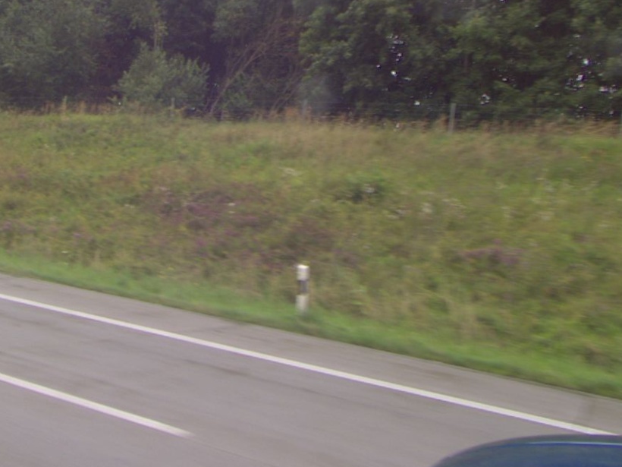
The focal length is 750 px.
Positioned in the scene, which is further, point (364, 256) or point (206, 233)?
point (206, 233)

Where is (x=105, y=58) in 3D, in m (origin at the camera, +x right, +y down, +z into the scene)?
(-13.92, -11.43, 49.20)

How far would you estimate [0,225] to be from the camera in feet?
66.5

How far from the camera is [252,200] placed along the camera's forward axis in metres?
20.2

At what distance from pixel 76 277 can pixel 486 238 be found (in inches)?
367

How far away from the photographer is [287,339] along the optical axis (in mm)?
11402

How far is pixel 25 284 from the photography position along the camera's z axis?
13.2 metres

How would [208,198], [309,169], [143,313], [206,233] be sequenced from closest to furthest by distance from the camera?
[143,313] → [206,233] → [208,198] → [309,169]

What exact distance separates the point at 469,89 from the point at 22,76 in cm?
2308

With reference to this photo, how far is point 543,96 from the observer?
33113 mm

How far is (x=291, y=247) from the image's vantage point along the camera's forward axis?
59.8 ft

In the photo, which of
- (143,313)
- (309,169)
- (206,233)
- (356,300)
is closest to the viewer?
(143,313)

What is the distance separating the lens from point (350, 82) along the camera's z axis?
122 feet

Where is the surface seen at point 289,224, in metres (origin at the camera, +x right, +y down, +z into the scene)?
(-0.56, -0.21, 18.65)

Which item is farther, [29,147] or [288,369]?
[29,147]

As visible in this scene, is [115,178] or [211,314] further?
[115,178]

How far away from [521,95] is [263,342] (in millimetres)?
26356

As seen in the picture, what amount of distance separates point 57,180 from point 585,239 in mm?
15217

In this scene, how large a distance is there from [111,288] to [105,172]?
421 inches

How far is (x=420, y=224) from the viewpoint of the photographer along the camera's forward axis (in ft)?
60.0

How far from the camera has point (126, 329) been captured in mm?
9641

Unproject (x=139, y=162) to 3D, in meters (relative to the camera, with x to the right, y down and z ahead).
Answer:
(-5.75, -2.29, 24.71)

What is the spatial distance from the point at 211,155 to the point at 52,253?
766cm
